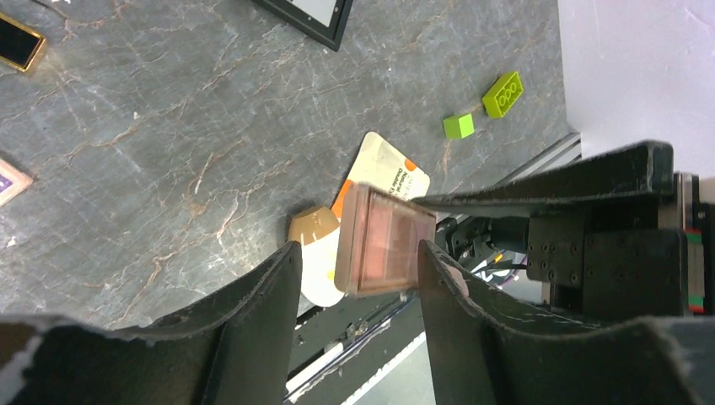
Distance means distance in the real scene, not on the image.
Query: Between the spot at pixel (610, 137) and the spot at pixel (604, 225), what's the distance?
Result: Approximately 22.6 inches
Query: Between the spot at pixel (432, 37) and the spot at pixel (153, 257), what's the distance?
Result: Approximately 14.2 inches
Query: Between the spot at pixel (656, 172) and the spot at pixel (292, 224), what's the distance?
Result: Approximately 10.0 inches
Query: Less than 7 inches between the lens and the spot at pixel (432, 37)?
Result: No
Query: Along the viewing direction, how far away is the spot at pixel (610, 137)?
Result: Approximately 24.9 inches
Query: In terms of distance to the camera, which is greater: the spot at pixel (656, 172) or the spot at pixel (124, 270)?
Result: The spot at pixel (124, 270)
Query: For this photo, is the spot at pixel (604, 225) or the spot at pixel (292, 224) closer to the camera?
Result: The spot at pixel (604, 225)
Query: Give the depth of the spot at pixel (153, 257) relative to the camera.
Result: Approximately 10.5 inches
